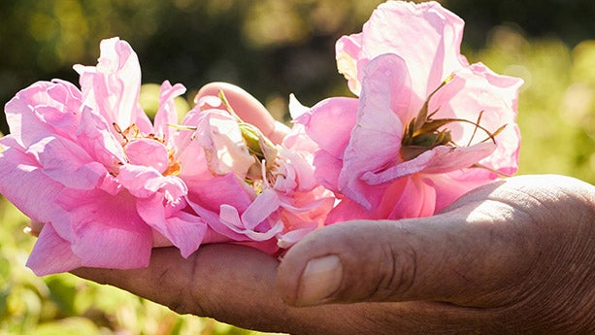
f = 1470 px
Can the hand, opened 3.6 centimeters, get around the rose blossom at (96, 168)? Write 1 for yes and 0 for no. 0
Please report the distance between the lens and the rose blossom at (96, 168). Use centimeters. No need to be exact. about 45 centimeters
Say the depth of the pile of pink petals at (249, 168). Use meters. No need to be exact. about 0.47 meters
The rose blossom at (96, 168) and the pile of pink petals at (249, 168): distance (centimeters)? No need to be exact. about 5 centimeters
